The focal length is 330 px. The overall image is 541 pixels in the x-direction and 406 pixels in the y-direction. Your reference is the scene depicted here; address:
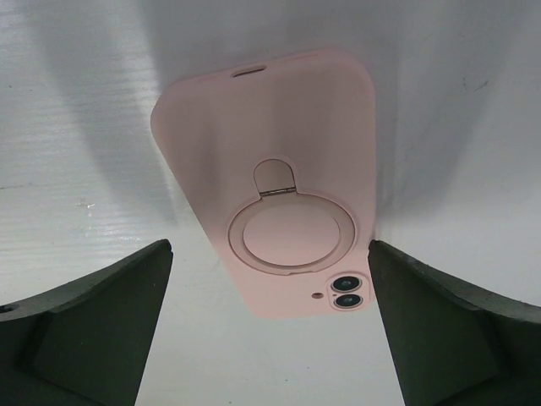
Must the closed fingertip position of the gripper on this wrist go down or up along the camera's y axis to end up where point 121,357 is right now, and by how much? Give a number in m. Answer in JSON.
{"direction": "down", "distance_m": 0.029}

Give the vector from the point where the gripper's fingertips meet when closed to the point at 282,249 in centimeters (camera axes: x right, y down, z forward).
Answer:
(0.7, 0.3, 1.0)

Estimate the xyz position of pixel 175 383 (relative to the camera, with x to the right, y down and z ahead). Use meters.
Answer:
(-0.092, 0.166, 0.312)

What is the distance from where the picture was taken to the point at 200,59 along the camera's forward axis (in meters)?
0.101

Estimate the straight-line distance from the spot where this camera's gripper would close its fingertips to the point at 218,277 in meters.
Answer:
0.048

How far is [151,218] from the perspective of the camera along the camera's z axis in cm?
15.1

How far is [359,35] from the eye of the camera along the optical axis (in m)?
0.094

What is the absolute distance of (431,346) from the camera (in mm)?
90

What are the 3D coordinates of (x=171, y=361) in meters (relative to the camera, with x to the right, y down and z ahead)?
(-0.084, 0.127, 0.272)

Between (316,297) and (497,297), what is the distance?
0.366 ft

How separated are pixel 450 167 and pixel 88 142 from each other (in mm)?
137

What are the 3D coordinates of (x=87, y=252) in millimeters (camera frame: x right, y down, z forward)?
(-96, 23, 170)

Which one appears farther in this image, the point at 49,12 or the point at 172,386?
the point at 172,386

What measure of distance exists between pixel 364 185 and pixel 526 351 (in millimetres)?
83

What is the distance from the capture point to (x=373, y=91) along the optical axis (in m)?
0.103

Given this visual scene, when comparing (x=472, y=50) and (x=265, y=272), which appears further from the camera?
(x=265, y=272)

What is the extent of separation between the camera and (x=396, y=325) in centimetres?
11.5

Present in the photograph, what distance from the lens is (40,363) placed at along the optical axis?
0.067 m

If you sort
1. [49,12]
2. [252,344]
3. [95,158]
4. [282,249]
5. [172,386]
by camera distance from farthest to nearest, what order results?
[172,386]
[252,344]
[282,249]
[95,158]
[49,12]

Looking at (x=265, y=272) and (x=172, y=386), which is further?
(x=172, y=386)

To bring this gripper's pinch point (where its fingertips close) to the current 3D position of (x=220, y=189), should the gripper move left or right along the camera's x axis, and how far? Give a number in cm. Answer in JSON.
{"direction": "left", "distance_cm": 1.9}

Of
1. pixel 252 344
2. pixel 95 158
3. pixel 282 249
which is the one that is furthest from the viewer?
pixel 252 344

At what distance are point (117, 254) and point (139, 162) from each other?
0.214 ft

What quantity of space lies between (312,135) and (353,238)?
58 millimetres

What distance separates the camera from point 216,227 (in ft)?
0.483

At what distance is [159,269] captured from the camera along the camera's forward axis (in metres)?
0.133

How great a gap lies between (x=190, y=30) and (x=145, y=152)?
4.9 cm
